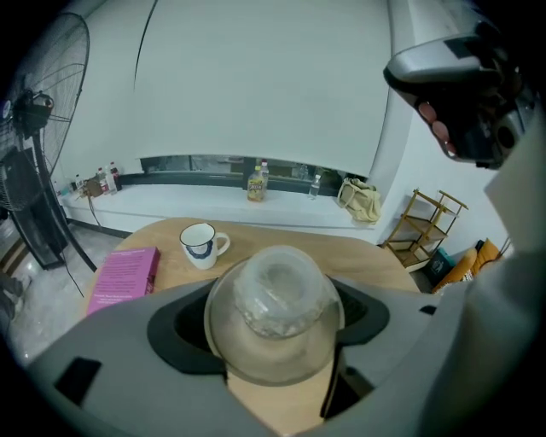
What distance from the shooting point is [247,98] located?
0.547m

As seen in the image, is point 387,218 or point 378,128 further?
point 387,218

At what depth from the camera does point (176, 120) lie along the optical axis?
0.550 metres

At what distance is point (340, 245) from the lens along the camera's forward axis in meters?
0.422

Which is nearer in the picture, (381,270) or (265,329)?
(265,329)

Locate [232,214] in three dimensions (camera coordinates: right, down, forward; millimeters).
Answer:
(-225, -12, 704)

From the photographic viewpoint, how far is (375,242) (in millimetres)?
1015

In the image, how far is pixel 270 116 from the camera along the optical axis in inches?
24.22

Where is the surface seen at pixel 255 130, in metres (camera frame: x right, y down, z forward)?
(-0.097, -0.491, 0.648)

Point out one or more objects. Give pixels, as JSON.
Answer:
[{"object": "small container", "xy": [275, 299]}]

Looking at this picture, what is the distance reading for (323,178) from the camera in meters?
1.094

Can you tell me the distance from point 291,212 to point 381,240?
3.308ft

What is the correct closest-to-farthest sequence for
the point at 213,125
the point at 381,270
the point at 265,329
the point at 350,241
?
the point at 265,329, the point at 381,270, the point at 350,241, the point at 213,125

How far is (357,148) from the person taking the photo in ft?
2.458

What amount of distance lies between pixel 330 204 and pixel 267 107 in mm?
750

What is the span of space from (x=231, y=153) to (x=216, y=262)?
2.100ft

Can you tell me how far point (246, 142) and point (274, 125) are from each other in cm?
18.4

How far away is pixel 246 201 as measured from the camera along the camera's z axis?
0.765 m
